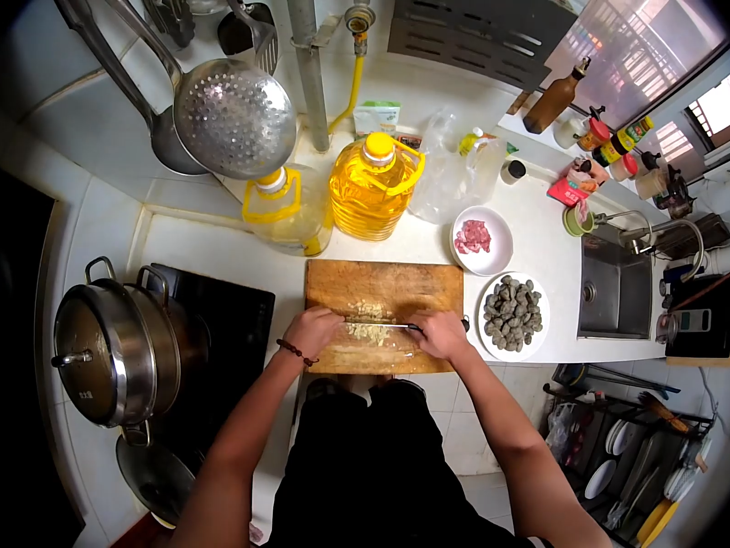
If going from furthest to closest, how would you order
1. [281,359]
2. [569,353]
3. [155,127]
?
[569,353] > [281,359] > [155,127]

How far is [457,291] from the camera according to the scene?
0.683 meters

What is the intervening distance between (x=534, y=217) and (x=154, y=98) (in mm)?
927

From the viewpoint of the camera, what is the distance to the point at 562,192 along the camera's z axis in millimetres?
715

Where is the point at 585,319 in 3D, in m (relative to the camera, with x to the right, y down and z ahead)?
(0.995, 0.215, 0.970)

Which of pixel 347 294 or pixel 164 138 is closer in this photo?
pixel 164 138

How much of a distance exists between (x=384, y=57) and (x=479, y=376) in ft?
2.152

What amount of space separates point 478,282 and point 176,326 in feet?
2.391

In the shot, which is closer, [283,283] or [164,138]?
[164,138]

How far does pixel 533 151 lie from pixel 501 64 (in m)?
0.519

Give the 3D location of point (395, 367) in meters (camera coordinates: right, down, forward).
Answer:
(0.074, 0.229, 0.659)

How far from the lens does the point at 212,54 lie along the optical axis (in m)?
0.247

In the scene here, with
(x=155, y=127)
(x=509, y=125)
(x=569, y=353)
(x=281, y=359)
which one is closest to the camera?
(x=155, y=127)

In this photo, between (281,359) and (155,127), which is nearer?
(155,127)

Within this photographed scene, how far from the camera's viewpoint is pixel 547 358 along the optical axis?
0.684 metres

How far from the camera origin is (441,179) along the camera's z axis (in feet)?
2.006

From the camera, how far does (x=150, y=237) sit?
681 mm

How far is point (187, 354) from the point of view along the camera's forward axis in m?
0.444

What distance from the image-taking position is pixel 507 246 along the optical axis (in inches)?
25.89

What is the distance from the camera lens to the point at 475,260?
68.9 cm

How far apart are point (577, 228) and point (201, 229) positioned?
3.765 feet

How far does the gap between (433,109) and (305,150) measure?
0.370 metres

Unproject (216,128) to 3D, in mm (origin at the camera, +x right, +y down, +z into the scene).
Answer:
(-162, -157, 245)
